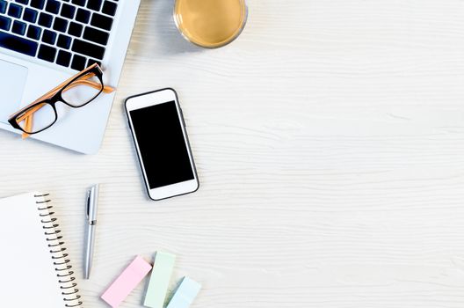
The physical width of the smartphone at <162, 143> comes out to 68 millimeters.
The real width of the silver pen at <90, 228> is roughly 12 millimeters.
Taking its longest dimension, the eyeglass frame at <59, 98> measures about 132 millimeters.
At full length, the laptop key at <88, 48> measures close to 40 millimeters.
